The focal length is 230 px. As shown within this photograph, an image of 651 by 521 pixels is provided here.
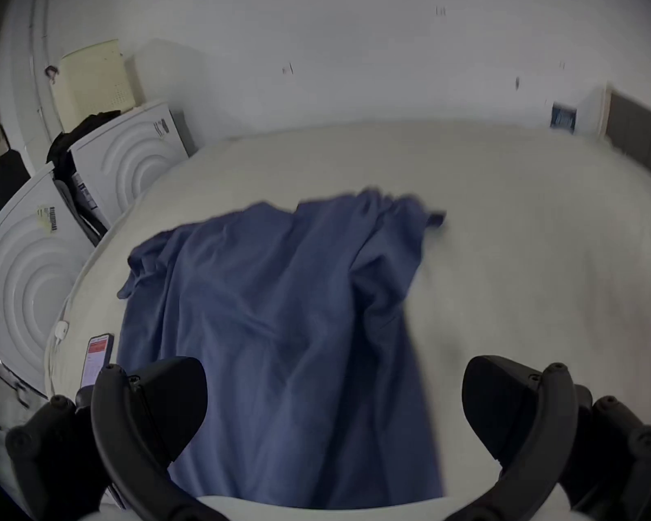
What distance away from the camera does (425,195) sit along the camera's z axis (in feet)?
1.073

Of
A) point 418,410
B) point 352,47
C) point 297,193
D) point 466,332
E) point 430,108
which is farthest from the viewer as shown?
point 430,108

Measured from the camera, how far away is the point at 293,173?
46.8 cm

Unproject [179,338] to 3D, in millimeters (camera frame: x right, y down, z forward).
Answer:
(-160, 88, 215)

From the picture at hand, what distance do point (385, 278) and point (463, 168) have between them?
0.317 metres

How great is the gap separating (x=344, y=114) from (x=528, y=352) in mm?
1005

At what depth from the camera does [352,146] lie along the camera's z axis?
0.524 m

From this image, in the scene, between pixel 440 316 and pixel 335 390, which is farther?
pixel 440 316

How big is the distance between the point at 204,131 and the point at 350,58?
0.828 metres

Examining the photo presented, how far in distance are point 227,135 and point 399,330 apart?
1.217 m

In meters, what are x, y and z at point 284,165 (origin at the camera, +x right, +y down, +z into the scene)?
(-0.099, -0.222, 0.511)

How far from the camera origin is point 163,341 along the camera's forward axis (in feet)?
0.713

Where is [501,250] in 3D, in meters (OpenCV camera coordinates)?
(0.212, -0.009, 0.227)

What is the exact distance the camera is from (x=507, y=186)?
307 millimetres

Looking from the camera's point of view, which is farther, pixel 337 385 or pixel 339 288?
pixel 339 288

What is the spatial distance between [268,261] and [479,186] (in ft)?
1.148

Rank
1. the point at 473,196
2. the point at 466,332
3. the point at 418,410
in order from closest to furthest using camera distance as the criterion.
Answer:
the point at 418,410
the point at 466,332
the point at 473,196

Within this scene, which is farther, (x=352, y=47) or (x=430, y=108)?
(x=430, y=108)

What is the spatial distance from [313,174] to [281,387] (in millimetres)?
393

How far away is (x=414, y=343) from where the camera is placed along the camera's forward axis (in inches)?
7.33

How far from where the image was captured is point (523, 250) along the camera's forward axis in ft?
0.714

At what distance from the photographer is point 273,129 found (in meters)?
0.952

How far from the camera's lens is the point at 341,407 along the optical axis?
156mm
